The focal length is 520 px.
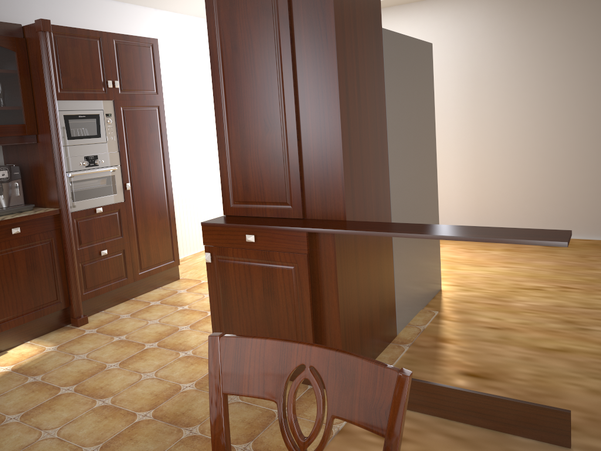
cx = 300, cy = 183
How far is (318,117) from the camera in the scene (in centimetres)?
245

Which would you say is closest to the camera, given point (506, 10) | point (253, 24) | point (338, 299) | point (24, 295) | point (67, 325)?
point (338, 299)

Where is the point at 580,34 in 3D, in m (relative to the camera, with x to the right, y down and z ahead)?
(2.56, -1.36, 4.74)

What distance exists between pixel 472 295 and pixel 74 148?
2.95 metres

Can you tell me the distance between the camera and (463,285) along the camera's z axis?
384cm

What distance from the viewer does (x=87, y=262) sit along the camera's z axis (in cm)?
368

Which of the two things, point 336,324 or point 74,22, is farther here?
point 74,22

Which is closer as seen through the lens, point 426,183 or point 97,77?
point 426,183

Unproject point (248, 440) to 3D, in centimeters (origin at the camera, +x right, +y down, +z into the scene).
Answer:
(-21, 105, 211)

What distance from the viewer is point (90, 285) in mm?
3691

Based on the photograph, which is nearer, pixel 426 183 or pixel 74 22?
pixel 426 183

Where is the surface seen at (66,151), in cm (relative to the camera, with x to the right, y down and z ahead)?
(-160, -22, 353)

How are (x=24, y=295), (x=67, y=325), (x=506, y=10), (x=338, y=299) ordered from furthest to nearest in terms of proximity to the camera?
1. (x=506, y=10)
2. (x=67, y=325)
3. (x=24, y=295)
4. (x=338, y=299)

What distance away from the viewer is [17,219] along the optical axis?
10.5ft

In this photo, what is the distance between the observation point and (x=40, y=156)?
3.50 metres

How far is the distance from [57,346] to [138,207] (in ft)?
3.96

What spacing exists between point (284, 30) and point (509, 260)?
3005 millimetres

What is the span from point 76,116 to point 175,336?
1658mm

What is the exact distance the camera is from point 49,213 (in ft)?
11.1

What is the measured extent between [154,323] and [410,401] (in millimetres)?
1905

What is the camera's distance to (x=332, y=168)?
245cm

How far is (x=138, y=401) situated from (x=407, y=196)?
185 centimetres

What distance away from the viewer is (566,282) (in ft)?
12.3
